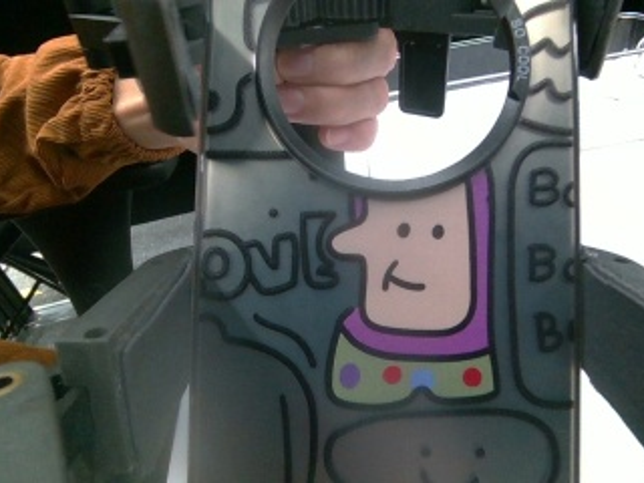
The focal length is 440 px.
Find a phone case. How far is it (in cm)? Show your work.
Position in the image: (387, 312)
Endpoints: (198, 241), (576, 241)
Size in pixels = 576 - 198 = 378 px
Physical size ≈ 6.7 cm
Distance = focal length · physical size / size in pixels = 440 · 6.7 / 378 = 7.8 cm
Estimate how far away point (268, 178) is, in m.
0.076
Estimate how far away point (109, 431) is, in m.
0.062
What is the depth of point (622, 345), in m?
0.072
